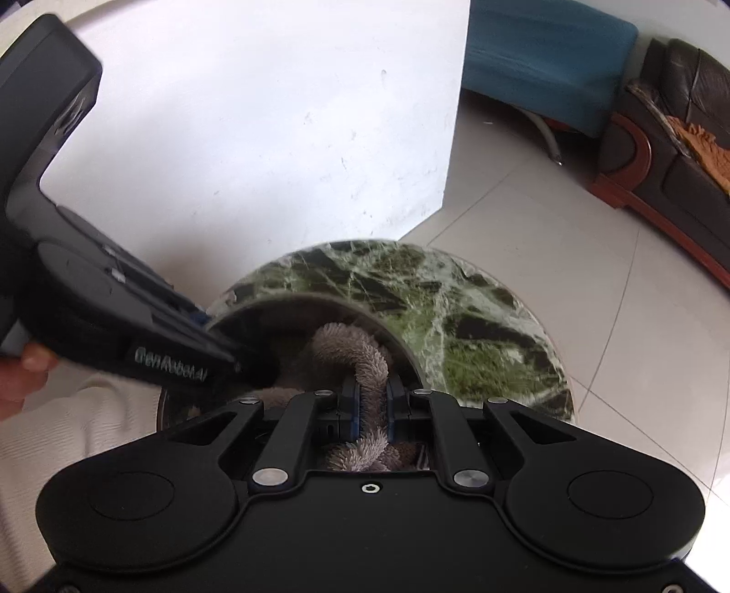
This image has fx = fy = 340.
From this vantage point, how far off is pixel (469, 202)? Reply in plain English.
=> In this image, the depth of pixel (469, 202) is roughly 44.8 inches.
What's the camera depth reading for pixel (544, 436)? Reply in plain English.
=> The distance between the lens and pixel (544, 436) is 2.9 inches.
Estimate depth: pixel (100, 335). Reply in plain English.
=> Pixel (100, 335) is at a depth of 2.7 inches.
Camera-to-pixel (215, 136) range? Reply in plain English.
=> Pixel (215, 136) lies at roughly 15.6 inches from the camera.
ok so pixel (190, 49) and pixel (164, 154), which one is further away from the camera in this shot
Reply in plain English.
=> For pixel (190, 49) versus pixel (164, 154), the deeper object is pixel (164, 154).
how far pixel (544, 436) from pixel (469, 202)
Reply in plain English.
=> Measured point to point, pixel (544, 436) and pixel (469, 202) are 46.0 inches apart.
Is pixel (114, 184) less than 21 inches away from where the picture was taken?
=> Yes.
